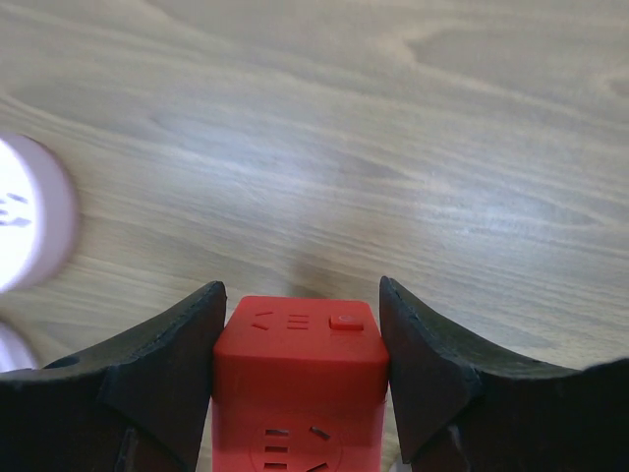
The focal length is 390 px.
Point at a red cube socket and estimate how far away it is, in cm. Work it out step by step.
Location: (302, 364)
Endpoints: (213, 384), (386, 384)
Apparent size = 386 - 213 = 173 px
Physical size ≈ 5.7 cm
Depth = focal length · physical size / apparent size = 390 · 5.7 / 173 = 12.8 cm
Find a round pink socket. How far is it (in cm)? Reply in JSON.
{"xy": [37, 197], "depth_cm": 21.5}
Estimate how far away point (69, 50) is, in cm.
23.4
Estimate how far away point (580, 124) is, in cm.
20.8
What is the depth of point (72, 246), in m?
0.244
